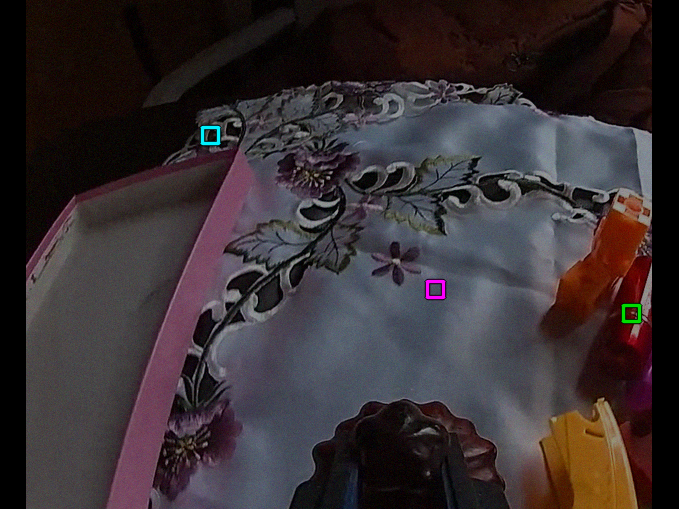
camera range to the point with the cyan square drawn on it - 0.409 m.
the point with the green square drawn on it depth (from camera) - 0.169 m.
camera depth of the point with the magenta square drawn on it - 0.224 m.
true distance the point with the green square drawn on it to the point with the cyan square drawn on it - 0.383 m.
